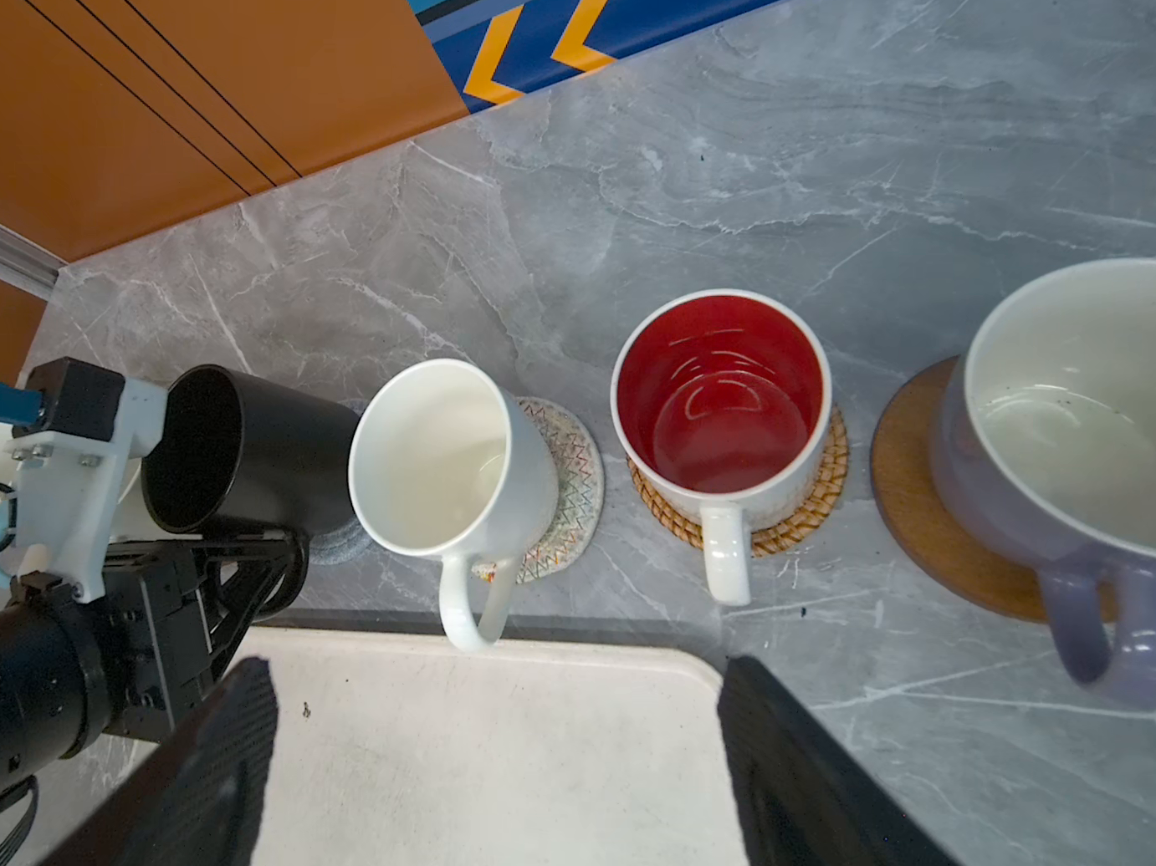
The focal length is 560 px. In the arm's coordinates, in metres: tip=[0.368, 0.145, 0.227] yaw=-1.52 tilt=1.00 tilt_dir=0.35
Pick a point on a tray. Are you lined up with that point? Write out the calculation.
Tray: at (504, 755)
Going straight down, the gripper lands at: (687, 673)
Offset right in the picture ≈ -0.095 m
Offset up in the picture ≈ -0.033 m
Picture right, in the arm's axes = (cos(yaw), sin(yaw)) = (cos(-1.52), sin(-1.52)) = (0.051, -0.999)
Picture up, in the arm's axes = (-sin(yaw), cos(yaw)) = (0.999, 0.051)
Move = offset right × picture right + offset up × picture up = -0.095 × (0.051, -0.999) + (-0.033) × (0.999, 0.051) = (-0.038, 0.093) m
Goal = tip + move = (0.368, 0.145) + (-0.038, 0.093) = (0.330, 0.238) m
Length of the move = √((-0.038)² + 0.093²) = 0.100 m
Lined up (within 0.02 m)? 0.100 ≥ 0.02, so no
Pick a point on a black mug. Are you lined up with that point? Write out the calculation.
Black mug: at (251, 444)
Going straight down, the gripper lands at: (687, 673)
Offset right in the picture ≈ -0.180 m
Offset up in the picture ≈ 0.098 m
Picture right, in the arm's axes = (cos(yaw), sin(yaw)) = (cos(-1.52), sin(-1.52)) = (0.051, -0.999)
Picture up, in the arm's axes = (-sin(yaw), cos(yaw)) = (0.999, 0.051)
Move = offset right × picture right + offset up × picture up = -0.180 × (0.051, -0.999) + 0.098 × (0.999, 0.051) = (0.089, 0.185) m
Goal = tip + move = (0.368, 0.145) + (0.089, 0.185) = (0.457, 0.330) m
Length of the move = √(0.089² + 0.185²) = 0.205 m
Lined up (within 0.02 m)? 0.205 ≥ 0.02, so no
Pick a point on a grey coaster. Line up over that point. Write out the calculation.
Grey coaster: at (341, 544)
Going straight down, the gripper lands at: (687, 673)
Offset right in the picture ≈ -0.210 m
Offset up in the picture ≈ 0.073 m
Picture right, in the arm's axes = (cos(yaw), sin(yaw)) = (cos(-1.52), sin(-1.52)) = (0.051, -0.999)
Picture up, in the arm's axes = (-sin(yaw), cos(yaw)) = (0.999, 0.051)
Move = offset right × picture right + offset up × picture up = -0.210 × (0.051, -0.999) + 0.073 × (0.999, 0.051) = (0.062, 0.214) m
Goal = tip + move = (0.368, 0.145) + (0.062, 0.214) = (0.430, 0.359) m
Length of the move = √(0.062² + 0.214²) = 0.223 m
Already lined up (within 0.02 m)? 0.223 ≥ 0.02, so no
